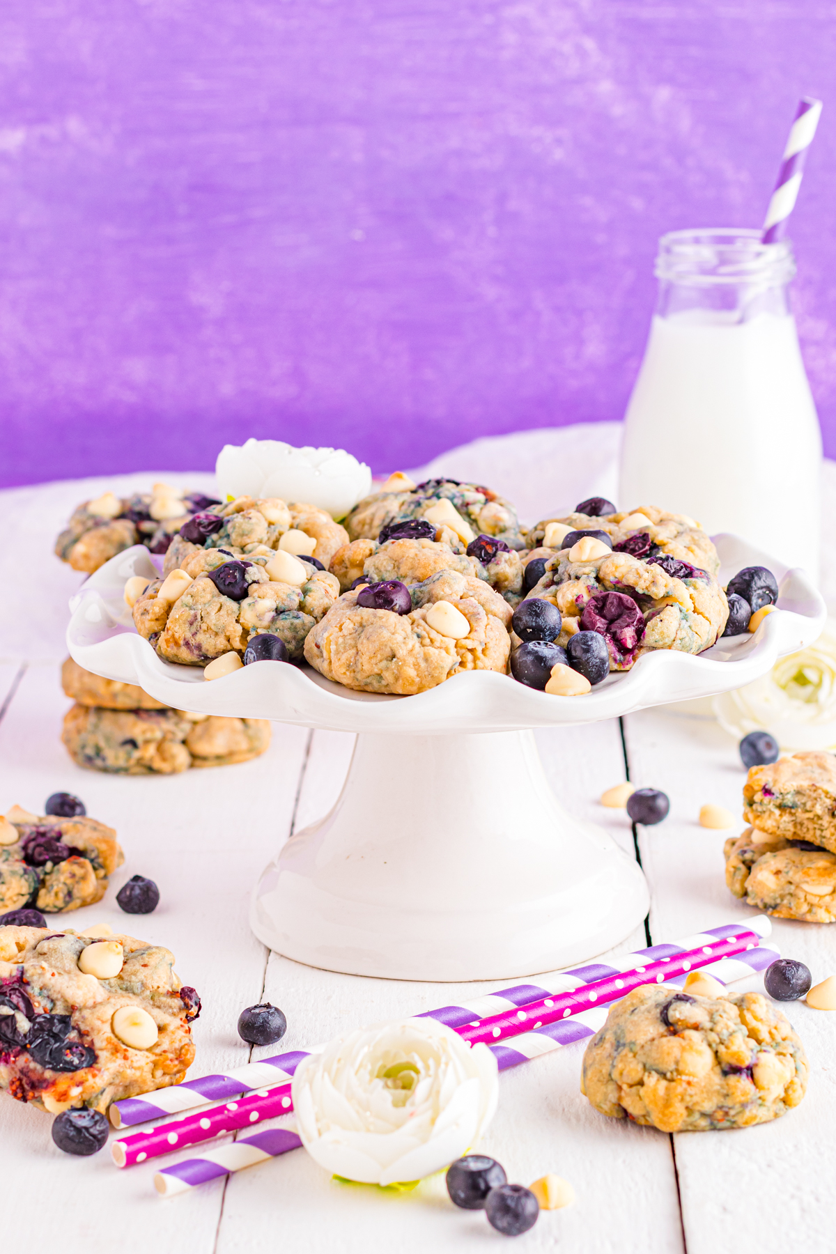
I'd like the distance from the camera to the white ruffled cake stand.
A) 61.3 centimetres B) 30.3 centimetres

A

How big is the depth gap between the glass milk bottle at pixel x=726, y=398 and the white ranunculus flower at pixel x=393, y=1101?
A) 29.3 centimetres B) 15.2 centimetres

A

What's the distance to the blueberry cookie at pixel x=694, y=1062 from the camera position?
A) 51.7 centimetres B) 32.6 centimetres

A

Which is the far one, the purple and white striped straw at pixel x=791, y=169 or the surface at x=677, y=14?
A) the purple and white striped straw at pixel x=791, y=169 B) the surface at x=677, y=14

B

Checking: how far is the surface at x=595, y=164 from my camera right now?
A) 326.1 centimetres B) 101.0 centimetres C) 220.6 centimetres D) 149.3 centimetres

B

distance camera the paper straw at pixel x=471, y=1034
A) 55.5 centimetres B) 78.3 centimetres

A

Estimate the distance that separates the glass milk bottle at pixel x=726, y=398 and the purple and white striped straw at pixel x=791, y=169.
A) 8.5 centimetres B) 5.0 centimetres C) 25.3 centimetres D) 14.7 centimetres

A

